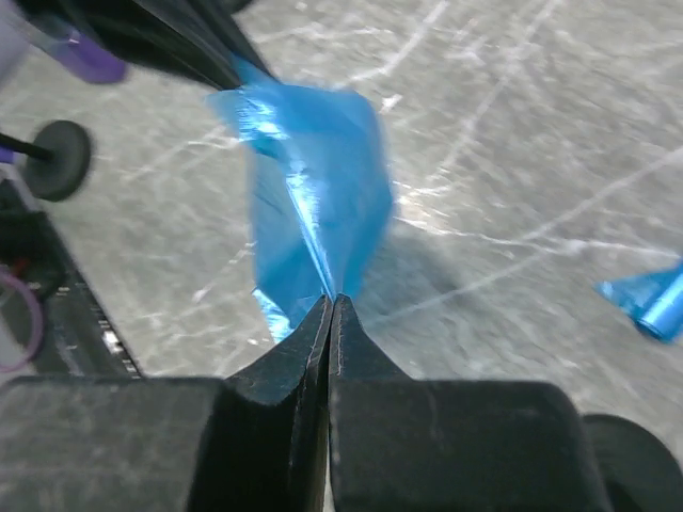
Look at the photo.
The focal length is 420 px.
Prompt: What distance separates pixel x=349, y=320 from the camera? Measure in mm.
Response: The depth is 119 mm.

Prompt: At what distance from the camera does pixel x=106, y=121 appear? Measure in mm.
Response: I'd estimate 568 mm.

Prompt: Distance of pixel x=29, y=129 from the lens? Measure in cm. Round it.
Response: Looks like 61 cm.

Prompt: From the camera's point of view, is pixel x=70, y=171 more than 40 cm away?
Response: Yes

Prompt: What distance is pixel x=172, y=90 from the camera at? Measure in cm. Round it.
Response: It's about 54 cm away.

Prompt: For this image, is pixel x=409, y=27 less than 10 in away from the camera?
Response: No

